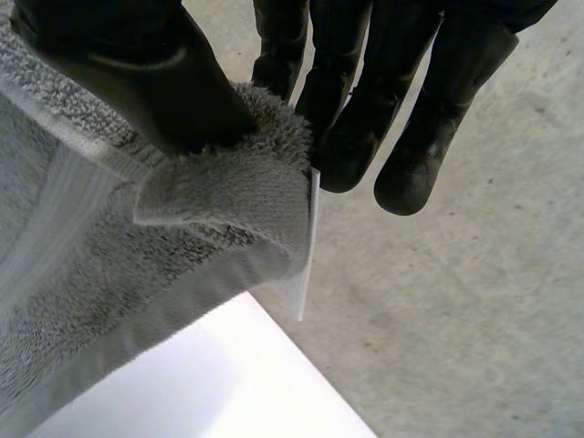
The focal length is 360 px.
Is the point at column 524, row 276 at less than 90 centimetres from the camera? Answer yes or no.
Yes.

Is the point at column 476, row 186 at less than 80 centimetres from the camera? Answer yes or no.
Yes.

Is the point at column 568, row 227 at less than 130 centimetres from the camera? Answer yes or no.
Yes.

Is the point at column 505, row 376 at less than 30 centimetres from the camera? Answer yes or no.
No.

